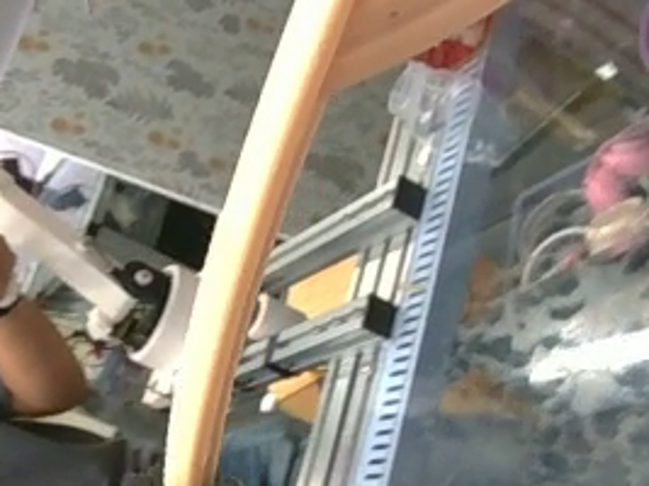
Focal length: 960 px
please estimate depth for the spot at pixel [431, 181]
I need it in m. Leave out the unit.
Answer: 0.79
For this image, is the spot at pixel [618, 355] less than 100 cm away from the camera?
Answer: yes
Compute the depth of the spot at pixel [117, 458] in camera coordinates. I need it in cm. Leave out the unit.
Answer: 112
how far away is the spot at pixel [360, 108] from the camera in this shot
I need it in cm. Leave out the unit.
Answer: 247
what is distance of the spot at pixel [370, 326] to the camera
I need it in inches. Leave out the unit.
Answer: 29
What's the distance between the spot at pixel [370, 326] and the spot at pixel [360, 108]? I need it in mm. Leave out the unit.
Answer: 1782
